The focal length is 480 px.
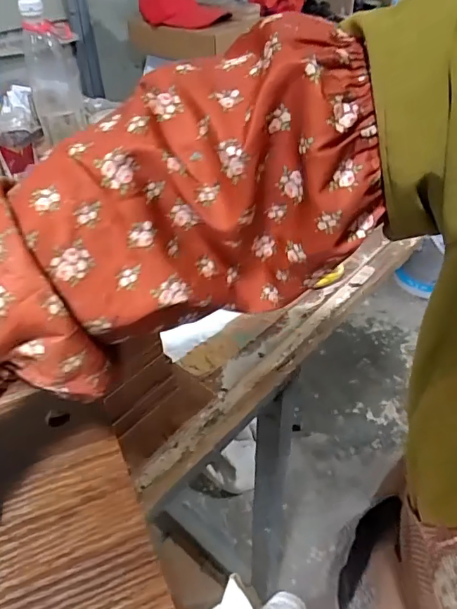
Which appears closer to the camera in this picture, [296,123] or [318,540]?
[296,123]

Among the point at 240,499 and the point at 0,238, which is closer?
the point at 0,238

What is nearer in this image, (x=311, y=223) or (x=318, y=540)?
(x=311, y=223)

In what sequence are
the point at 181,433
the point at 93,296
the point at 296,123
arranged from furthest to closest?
1. the point at 181,433
2. the point at 93,296
3. the point at 296,123

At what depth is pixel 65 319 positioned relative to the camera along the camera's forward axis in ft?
0.626

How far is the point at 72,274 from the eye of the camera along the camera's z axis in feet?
0.674

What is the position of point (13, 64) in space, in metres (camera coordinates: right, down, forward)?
(-0.560, -0.625, 1.201)

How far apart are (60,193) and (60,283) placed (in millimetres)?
38

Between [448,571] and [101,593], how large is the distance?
16.0cm

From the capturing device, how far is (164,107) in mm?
210

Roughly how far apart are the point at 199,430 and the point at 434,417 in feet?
0.937

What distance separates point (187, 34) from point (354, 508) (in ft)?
4.305

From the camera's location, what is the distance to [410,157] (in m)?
0.178

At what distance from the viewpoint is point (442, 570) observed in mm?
237

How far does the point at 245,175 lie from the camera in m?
0.196

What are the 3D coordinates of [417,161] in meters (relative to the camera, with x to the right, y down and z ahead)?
(0.070, -0.054, 0.178)

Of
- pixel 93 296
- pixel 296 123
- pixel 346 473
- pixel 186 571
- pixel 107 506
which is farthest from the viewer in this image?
pixel 346 473

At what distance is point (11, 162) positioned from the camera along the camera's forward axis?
800 millimetres

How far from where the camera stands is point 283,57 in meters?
0.175

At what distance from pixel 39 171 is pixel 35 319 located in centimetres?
6.7

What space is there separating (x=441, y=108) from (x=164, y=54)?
1339mm

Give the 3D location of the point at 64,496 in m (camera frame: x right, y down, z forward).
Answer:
(-0.090, 0.104, 0.271)

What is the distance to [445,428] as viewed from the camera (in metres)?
0.213
